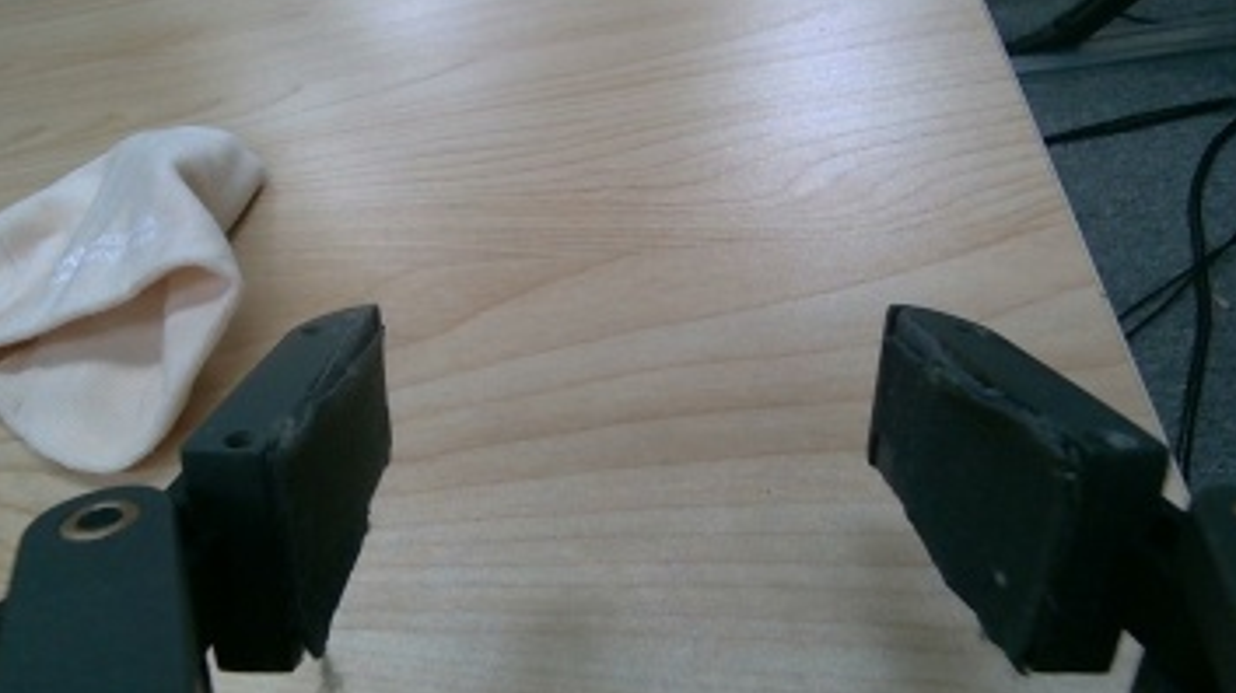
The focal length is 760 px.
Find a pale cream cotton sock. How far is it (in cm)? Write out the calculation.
Pixel: (92, 274)
Edge pixels: (7, 420), (156, 131)
Size in the image = sqrt((156 - 7)**2 + (420 - 131)**2) = 325 px
Real size ~ 9.1 cm
Depth = focal length * real size / size in the image = 760 * 9.1 / 325 = 21.3 cm
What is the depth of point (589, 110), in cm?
21.4
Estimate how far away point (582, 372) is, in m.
0.15
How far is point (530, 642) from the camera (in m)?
0.12
